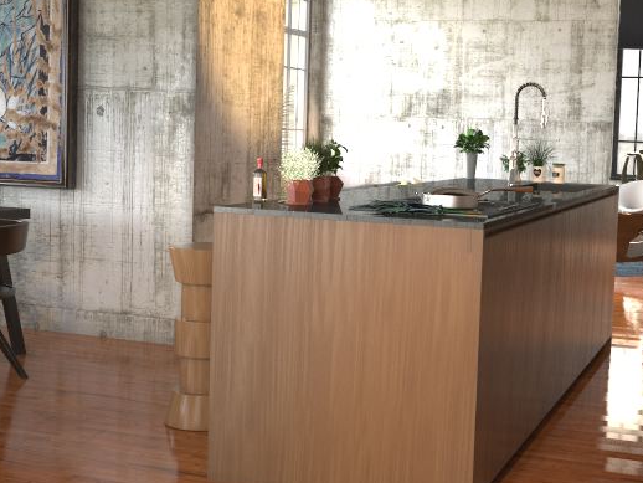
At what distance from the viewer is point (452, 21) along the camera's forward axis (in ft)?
60.7

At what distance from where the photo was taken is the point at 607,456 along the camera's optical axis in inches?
221

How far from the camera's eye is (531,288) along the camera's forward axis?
217 inches

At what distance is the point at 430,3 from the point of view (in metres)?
18.6

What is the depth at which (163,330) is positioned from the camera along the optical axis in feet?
26.8

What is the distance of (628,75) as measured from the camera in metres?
17.6

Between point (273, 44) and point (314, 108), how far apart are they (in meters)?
10.4

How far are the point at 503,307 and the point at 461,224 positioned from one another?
1.97ft

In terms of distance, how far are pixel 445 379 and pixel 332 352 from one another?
0.52m

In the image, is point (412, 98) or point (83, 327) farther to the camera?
point (412, 98)

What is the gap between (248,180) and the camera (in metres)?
8.81

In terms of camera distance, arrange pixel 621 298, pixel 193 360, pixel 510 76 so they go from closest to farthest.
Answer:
pixel 193 360, pixel 621 298, pixel 510 76

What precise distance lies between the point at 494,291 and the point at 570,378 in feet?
7.59

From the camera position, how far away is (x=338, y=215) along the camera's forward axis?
474cm

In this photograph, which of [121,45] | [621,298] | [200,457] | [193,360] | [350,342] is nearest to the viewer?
[350,342]

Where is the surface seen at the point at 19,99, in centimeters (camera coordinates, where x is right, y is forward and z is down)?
(-229, 843, -107)

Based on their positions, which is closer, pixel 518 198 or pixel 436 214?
pixel 436 214

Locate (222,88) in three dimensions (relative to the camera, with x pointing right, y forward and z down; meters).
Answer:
(-0.74, 8.29, -1.15)

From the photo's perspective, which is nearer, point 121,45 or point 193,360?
point 193,360

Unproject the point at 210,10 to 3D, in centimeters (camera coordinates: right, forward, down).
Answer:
(-81, 803, -169)

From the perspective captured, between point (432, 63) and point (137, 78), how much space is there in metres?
11.3

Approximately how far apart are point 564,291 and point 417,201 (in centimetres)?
140

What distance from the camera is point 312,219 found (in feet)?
15.7
